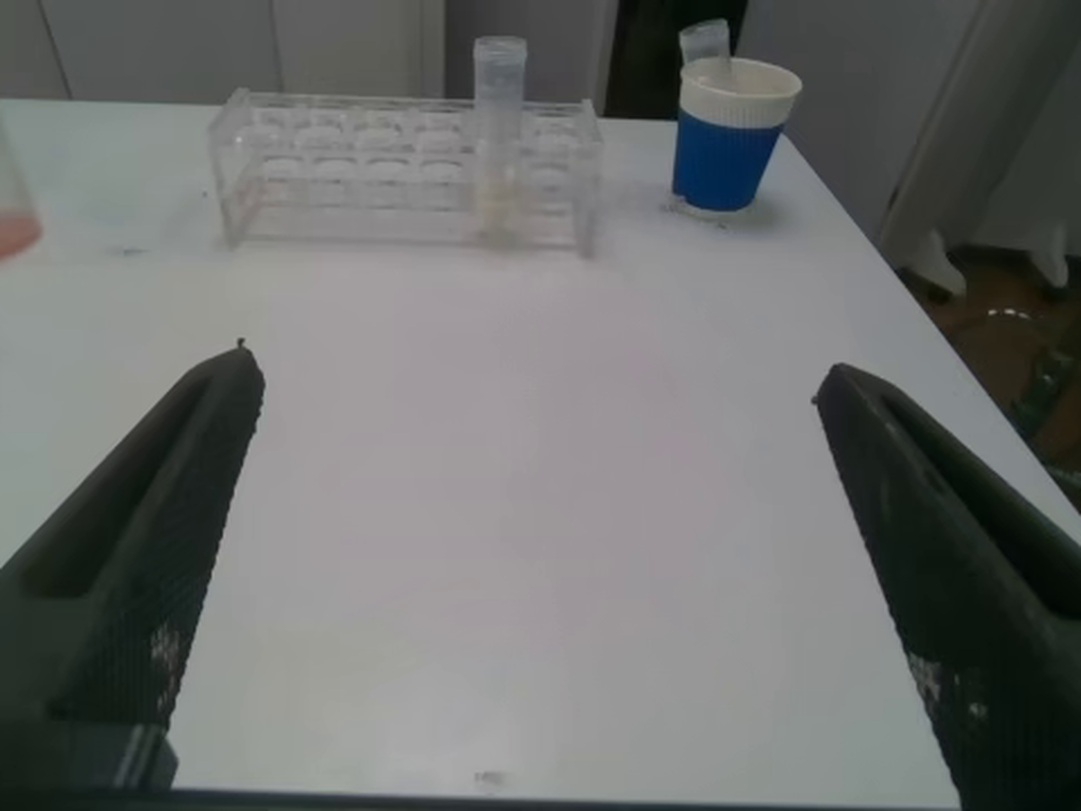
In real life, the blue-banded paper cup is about 4 in long.
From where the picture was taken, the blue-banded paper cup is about 18 in away.
